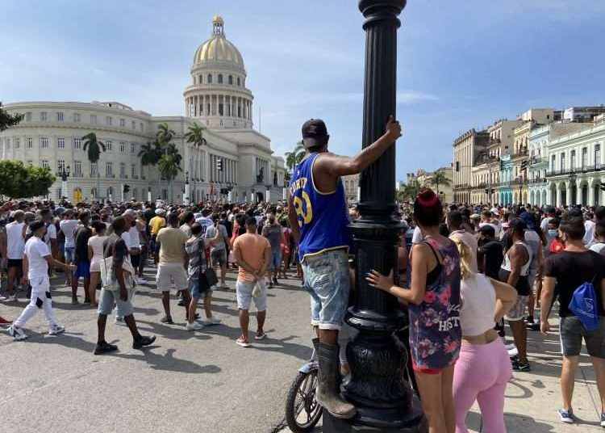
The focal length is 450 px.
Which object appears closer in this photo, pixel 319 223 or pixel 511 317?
pixel 319 223

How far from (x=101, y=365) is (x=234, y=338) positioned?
2003mm

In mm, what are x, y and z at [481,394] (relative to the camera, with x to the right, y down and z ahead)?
(1257, 1251, 3141)

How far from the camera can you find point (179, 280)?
792 centimetres

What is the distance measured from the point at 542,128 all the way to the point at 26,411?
60463mm

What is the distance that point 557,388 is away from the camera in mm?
4941

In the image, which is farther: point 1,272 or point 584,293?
point 1,272

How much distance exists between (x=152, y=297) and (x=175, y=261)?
2.75 metres

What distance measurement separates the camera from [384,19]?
119 inches

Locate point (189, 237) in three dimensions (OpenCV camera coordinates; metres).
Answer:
(-2.14, 0.39, 8.48)

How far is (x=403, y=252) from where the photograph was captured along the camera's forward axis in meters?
4.83

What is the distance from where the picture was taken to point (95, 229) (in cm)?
850

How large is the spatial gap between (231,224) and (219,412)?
10.0 m

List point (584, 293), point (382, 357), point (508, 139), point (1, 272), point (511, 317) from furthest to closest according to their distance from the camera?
point (508, 139), point (1, 272), point (511, 317), point (584, 293), point (382, 357)

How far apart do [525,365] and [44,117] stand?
84.3 metres

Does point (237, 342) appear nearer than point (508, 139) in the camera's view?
Yes

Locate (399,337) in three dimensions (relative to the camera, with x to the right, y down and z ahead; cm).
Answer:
(77, 95, 352)

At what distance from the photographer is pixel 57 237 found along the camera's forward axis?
1234 centimetres

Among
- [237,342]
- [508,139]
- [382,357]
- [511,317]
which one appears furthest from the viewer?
[508,139]

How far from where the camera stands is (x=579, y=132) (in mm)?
45500

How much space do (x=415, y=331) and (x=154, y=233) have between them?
11096mm

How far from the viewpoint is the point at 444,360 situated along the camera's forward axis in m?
2.78

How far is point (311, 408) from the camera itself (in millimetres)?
4113
